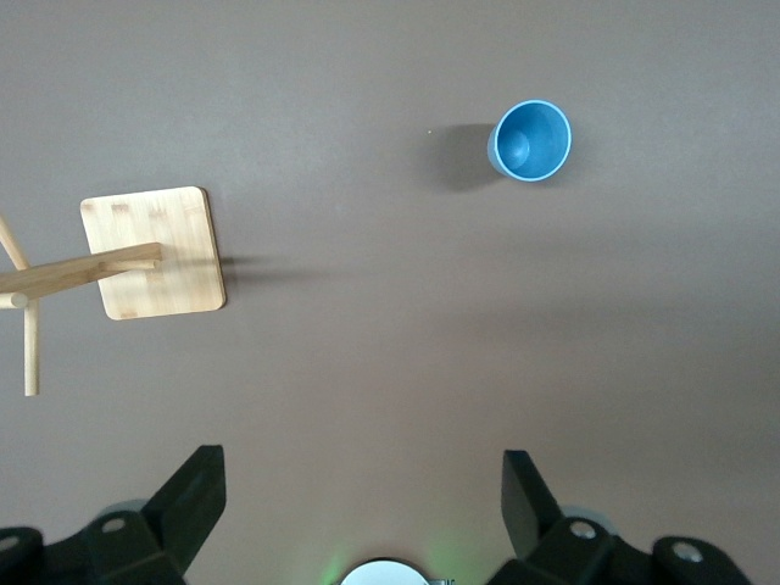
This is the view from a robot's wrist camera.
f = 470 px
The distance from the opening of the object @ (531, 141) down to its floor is 10.2 cm.
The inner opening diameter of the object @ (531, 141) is 7.1 cm.
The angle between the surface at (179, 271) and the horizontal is 0 deg.
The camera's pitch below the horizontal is 78 deg.
